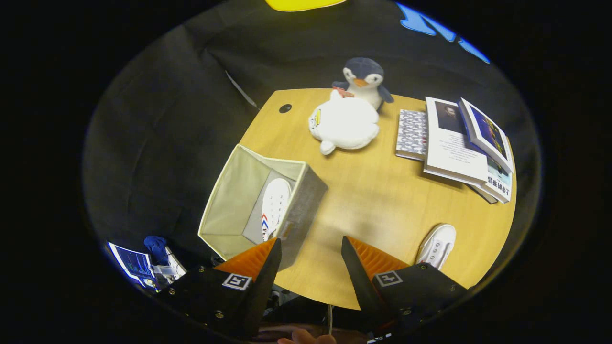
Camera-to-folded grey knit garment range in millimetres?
not in this picture
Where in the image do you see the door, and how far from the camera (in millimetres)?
not in this picture
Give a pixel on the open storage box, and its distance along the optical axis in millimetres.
column 224, row 205, 341 mm
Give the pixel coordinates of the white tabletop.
no white tabletop visible
